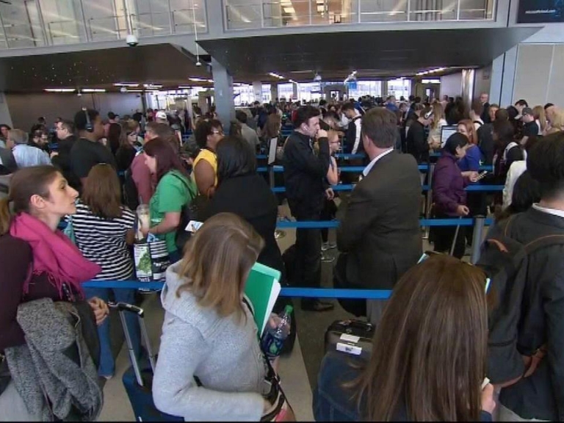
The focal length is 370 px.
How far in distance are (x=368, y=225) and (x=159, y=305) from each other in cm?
225

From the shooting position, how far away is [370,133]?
224cm

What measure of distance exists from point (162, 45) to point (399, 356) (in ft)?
36.6

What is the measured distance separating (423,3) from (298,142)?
466 inches

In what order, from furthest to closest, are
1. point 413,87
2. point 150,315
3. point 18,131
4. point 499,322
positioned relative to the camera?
point 413,87
point 18,131
point 150,315
point 499,322

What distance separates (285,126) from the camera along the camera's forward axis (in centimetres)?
1323

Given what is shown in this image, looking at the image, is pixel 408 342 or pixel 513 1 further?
pixel 513 1

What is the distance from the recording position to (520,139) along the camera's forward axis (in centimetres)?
511

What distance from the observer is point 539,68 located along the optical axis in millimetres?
10182

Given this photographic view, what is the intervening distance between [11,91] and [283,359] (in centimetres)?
1947

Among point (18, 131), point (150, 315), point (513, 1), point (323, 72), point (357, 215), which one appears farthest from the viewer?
point (323, 72)

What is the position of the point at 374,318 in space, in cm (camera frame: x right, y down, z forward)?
(58, 67, 229)

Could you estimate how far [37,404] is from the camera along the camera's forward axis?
1335mm

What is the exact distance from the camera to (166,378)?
1.18 metres

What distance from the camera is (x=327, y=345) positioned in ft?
6.03

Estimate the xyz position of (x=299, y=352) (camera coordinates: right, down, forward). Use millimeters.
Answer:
(140, 1107, 2919)

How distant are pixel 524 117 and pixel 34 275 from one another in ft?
21.4

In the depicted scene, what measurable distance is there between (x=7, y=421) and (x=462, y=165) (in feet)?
14.6

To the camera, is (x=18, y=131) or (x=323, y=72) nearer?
(x=18, y=131)

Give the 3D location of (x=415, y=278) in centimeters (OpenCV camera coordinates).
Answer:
(35, 17, 94)

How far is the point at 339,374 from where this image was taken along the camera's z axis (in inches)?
39.1

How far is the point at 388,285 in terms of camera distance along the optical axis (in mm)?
2277
